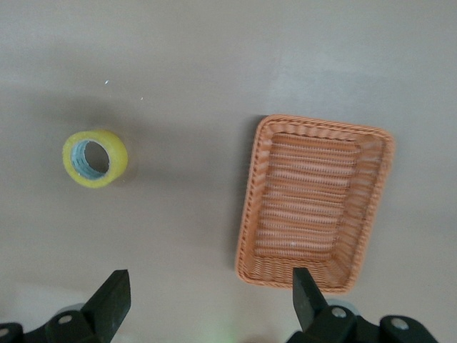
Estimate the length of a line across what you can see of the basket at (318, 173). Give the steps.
Real span ≈ 24.2 cm
Edge pixels: (246, 195), (374, 215)
Span in pixels = sqrt((374 - 246)^2 + (215 - 195)^2) = 130 px
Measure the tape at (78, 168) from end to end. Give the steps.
Real span ≈ 10.5 cm
Edge pixels: (95, 130), (95, 187)
Span in pixels = 187 - 130 = 57 px
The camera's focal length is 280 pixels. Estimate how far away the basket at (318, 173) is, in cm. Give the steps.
Distance = focal length * real span / span in pixels = 280 * 24.2 / 130 = 52.1 cm
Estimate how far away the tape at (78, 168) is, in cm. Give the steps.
Distance = focal length * real span / span in pixels = 280 * 10.5 / 57 = 51.6 cm
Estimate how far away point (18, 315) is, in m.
0.654
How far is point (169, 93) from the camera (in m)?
0.526
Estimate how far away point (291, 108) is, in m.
0.526
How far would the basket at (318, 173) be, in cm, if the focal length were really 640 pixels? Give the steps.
Distance = focal length * real span / span in pixels = 640 * 24.2 / 130 = 119.1 cm
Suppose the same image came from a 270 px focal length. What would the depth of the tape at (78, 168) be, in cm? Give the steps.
Distance = focal length * real span / span in pixels = 270 * 10.5 / 57 = 49.7 cm
